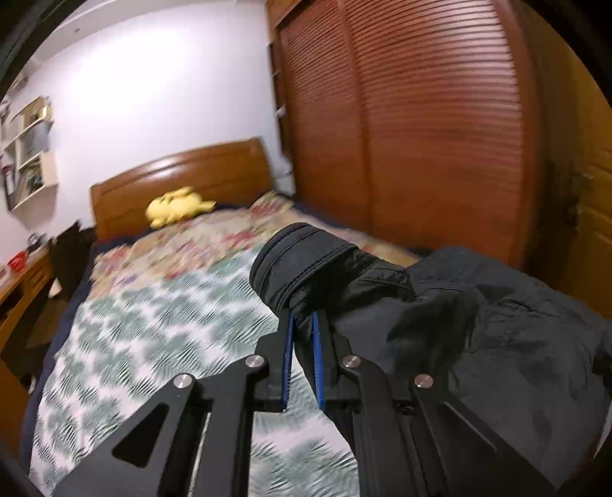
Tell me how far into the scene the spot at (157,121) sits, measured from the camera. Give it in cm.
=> 130.1 centimetres.
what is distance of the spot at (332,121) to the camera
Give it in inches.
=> 41.0 inches.
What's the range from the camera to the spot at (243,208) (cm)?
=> 153.7 centimetres.
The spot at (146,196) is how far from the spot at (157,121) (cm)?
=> 59.2 centimetres.
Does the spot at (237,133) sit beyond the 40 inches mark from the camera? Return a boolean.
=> True
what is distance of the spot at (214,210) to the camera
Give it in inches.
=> 57.9 inches.
